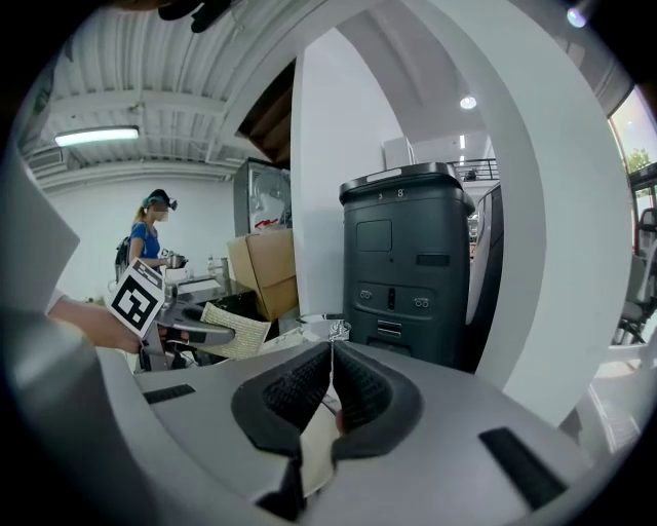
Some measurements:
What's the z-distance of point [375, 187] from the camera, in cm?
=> Approx. 56.1 centimetres
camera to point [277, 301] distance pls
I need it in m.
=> Approx. 0.824 metres
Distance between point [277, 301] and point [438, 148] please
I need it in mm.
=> Approx. 6065 millimetres
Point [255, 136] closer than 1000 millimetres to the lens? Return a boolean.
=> False
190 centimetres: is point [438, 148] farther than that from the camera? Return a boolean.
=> True
